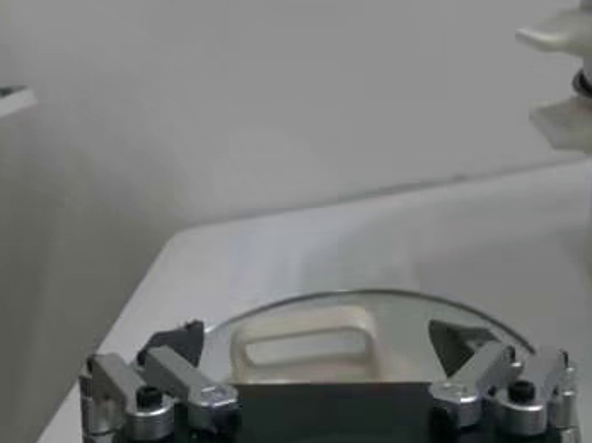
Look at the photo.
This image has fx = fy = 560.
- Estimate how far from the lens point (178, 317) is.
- Estimated at 0.501 m.
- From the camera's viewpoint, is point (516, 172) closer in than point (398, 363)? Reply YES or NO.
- NO
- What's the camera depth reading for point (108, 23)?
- Maybe 0.642 m.
